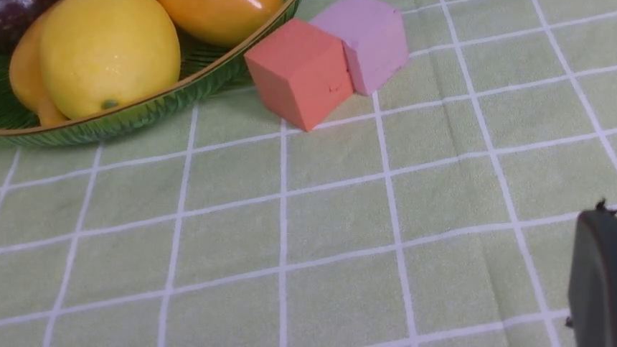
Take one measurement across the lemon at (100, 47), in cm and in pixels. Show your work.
Actual span ≈ 6.4 cm
Opposite edges: (41, 66), (173, 25)
Span in the image = √((173 − 41)² + (66 − 25)²) = 138 px
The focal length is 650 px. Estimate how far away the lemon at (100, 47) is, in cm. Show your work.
Depth = focal length × actual span ÷ span in the image = 650 × 6.4 ÷ 138 = 30.1 cm
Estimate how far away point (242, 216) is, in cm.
28.7
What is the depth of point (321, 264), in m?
0.262
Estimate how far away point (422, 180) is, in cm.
28.3
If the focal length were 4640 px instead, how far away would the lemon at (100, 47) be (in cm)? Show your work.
Depth = focal length × actual span ÷ span in the image = 4640 × 6.4 ÷ 138 = 215.2 cm
